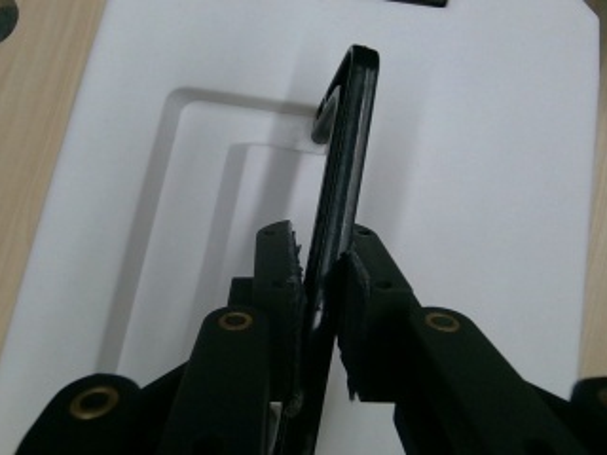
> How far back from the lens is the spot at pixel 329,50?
Looks like 167 mm.
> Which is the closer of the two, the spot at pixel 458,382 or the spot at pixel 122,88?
The spot at pixel 458,382, I think.
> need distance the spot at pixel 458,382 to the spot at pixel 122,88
Somewhere around 163 mm.
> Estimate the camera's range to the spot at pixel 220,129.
I'd estimate 166 mm.
